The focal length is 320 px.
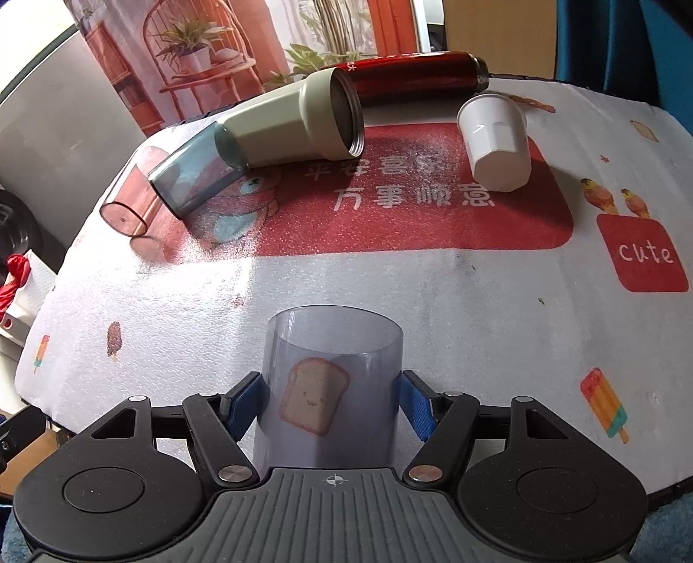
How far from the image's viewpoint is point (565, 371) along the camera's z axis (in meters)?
0.154

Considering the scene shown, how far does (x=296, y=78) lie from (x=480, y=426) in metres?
1.004

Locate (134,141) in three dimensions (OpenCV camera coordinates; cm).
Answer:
(-102.5, -82.8, 127.5)

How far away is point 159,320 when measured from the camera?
245 millimetres

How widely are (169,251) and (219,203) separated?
0.229 feet

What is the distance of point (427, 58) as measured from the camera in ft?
0.913

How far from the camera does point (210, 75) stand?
0.823m

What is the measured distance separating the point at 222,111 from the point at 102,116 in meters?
1.274

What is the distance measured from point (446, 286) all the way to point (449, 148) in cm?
15.7

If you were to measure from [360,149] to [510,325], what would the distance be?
21.2cm

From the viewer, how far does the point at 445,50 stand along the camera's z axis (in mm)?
589

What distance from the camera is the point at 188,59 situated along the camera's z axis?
30.17 inches

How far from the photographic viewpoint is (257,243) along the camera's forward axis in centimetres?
25.8

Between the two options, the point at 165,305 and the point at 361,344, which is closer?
the point at 361,344

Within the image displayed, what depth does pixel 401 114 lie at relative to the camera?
31.4 cm

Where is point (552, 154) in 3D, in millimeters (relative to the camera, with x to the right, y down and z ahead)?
(213, -145, 239)

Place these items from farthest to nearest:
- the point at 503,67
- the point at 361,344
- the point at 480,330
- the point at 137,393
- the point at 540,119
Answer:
the point at 503,67 → the point at 540,119 → the point at 137,393 → the point at 480,330 → the point at 361,344

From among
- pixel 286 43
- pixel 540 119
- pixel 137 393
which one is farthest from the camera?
pixel 286 43

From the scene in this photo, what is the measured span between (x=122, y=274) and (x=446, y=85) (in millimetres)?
414

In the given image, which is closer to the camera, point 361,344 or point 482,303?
point 361,344

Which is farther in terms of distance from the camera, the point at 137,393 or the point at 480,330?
the point at 137,393

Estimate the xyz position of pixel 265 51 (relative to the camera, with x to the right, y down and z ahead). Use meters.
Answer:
(-0.200, -0.729, 0.715)

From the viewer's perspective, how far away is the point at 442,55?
276 millimetres
